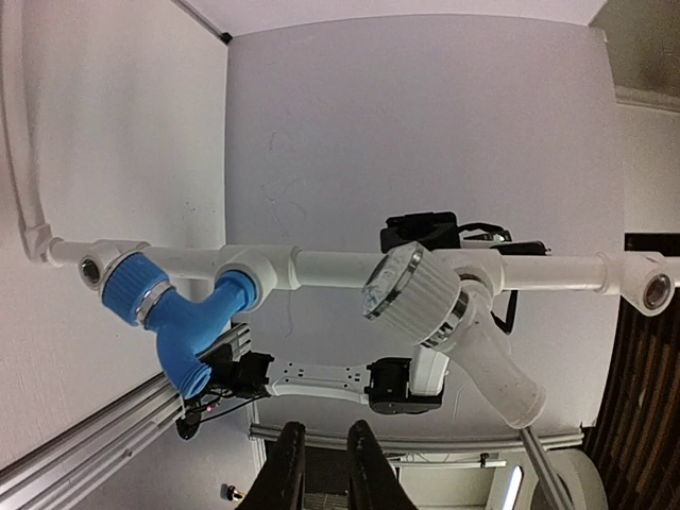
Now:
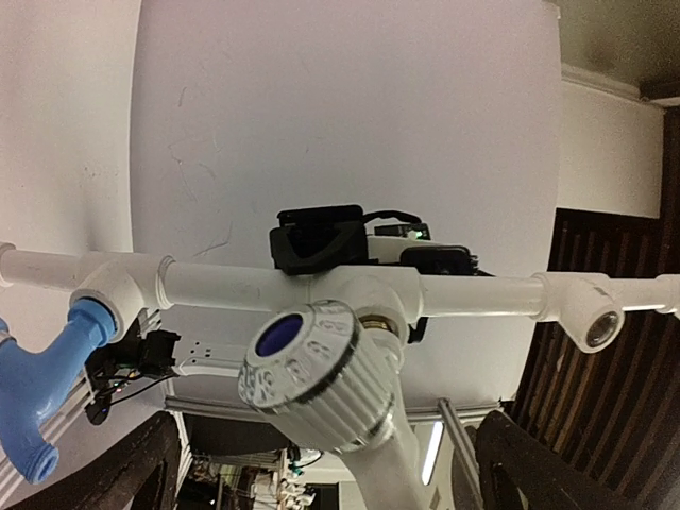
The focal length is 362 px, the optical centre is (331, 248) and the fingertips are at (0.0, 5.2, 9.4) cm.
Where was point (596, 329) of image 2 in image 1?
[652, 293]
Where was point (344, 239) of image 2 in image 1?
[442, 231]
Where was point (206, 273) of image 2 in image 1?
[331, 255]
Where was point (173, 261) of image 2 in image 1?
[301, 250]
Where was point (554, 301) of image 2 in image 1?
[613, 272]
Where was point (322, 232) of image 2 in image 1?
[423, 229]
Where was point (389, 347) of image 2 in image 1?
[477, 291]
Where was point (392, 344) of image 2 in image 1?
[480, 290]
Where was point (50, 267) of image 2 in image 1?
[190, 257]
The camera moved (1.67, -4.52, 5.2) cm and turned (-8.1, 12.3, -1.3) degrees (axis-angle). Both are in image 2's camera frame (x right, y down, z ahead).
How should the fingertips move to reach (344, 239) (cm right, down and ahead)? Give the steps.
Same point in image 1: (442, 231)
Lens distortion: small
With the camera's turn undone = (442, 231) rotated by (8.1, -12.3, 1.3) degrees = (363, 182)
Parallax in y = 182 − 239 = -57 px
Pixels from centre = 182 − 248 = -66 px
Depth = (focal length × move down − pixels from centre × move ahead) / parallax = (362 × (-4.52) − (-66) × 5.2) / (-57) = (-1636.24 − (-343.2)) / (-57) = -1293.04 / (-57) = 22.7 cm
Right of the camera = (x − centre x) × depth / focal length = (344 − 331) × 22.7 / 362 = 0.8 cm
Down from the camera = (y − centre y) × depth / focal length = (239 − 248) × 22.7 / 362 = -0.6 cm
From the fingertips = (right, down, depth) − fingertips = (0.8, -0.6, 22.7) − (0.0, 5.2, 9.4) = (0.8, -5.8, 13.3) cm
If I closed now, would that point be between the fingertips? no
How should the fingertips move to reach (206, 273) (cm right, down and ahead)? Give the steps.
Same point in image 1: (331, 255)
Lens distortion: small
With the camera's turn undone = (331, 255) rotated by (8.1, -12.3, 1.3) degrees = (252, 202)
Parallax in y = 202 − 273 = -71 px
Pixels from centre = 202 − 248 = -46 px
Depth = (focal length × move down − pixels from centre × move ahead) / parallax = (362 × (-4.52) − (-46) × 5.2) / (-71) = (-1636.24 − (-239.2)) / (-71) = -1397.04 / (-71) = 19.7 cm
Right of the camera ≈ -7.1 cm
Down from the camera ≈ 1.4 cm
From the fingertips = (right, down, depth) − fingertips = (-7.1, 1.4, 19.7) − (0.0, 5.2, 9.4) = (-7.1, -3.8, 10.3) cm
If I closed now, would that point be between the fingertips? no
